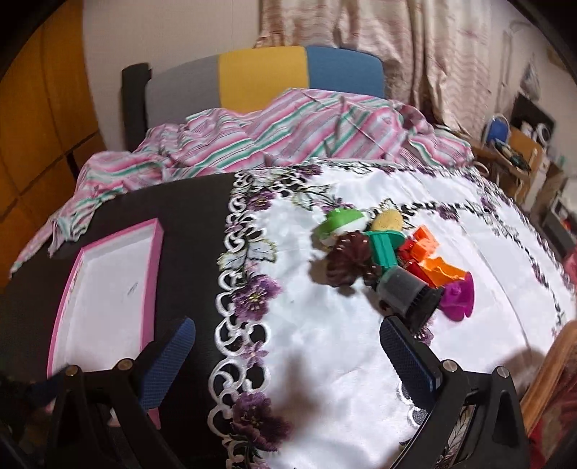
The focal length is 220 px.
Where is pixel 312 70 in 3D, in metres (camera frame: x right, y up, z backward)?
(0.108, 0.784, -0.712)

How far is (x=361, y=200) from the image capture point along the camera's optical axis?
1.241 ft

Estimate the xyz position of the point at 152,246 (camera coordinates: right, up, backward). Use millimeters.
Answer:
(-188, 8, -269)

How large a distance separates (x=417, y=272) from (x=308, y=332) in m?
0.156

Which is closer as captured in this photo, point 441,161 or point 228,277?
point 228,277

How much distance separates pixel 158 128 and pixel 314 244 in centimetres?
95.5

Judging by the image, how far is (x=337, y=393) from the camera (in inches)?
6.54

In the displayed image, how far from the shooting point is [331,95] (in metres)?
0.664

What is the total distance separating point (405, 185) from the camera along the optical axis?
0.420 m

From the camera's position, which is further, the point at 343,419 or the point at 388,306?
the point at 388,306

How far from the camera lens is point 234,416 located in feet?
0.511

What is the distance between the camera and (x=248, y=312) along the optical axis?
231 millimetres

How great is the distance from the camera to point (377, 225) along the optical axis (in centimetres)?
29.9

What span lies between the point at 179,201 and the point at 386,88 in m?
1.206

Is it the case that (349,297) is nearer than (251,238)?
Yes

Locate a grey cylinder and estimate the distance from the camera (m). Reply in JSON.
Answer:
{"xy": [404, 285], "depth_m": 0.202}

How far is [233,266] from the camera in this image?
278 millimetres

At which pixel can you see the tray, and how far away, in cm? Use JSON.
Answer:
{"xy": [108, 289], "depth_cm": 25.2}

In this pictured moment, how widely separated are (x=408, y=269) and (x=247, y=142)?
579 millimetres
